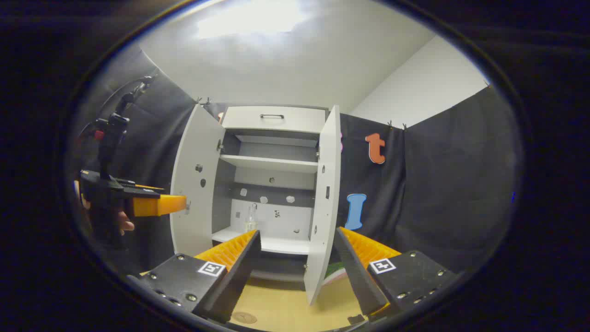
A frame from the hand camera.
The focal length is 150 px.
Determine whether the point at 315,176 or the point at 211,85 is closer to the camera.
point at 315,176

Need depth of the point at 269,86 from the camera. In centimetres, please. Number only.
207.5

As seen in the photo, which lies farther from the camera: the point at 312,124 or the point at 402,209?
point at 402,209

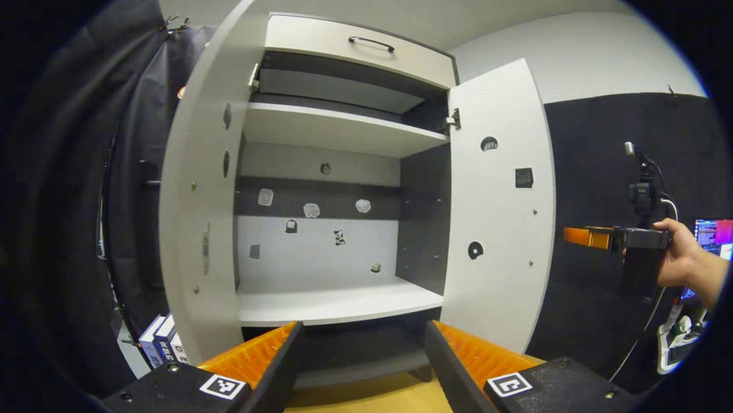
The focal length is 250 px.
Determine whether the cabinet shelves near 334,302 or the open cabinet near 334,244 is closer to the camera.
cabinet shelves

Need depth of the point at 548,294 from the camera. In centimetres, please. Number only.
86.7

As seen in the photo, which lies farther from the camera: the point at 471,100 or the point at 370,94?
point at 370,94

